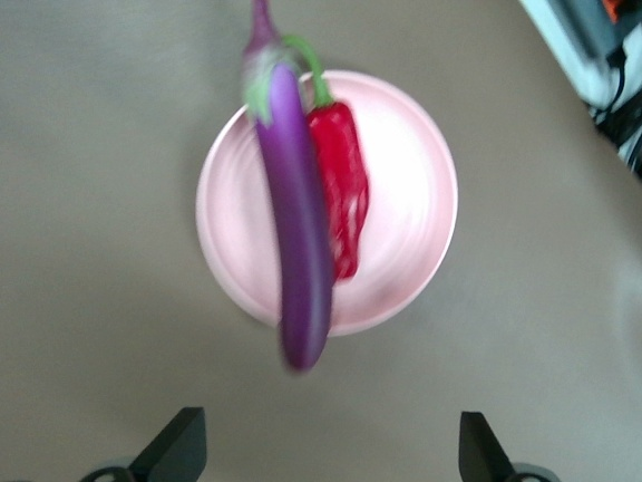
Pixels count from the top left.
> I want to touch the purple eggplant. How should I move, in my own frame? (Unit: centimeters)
3.4 centimetres to the left, 8.4 centimetres up, 14.1 centimetres forward.
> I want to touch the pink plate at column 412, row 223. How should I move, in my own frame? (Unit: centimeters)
5.5 centimetres to the right, 8.5 centimetres up, 21.1 centimetres forward.
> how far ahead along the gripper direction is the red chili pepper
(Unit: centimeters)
15.9 centimetres.
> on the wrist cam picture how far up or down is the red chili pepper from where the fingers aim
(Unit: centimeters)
11.1 centimetres up.
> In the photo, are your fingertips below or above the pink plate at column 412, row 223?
Below.
